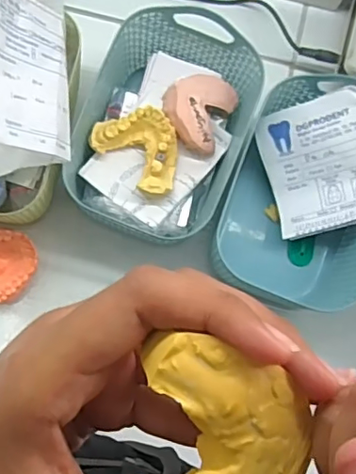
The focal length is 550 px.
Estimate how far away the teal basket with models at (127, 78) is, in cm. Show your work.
Endpoints: (215, 12), (122, 233)
Physical size ~ 19.4 cm
Apparent size = sqrt((215 - 122)**2 + (233 - 12)**2) = 240 px
Depth = focal length * physical size / apparent size = 550 * 19.4 / 240 = 44.5 cm
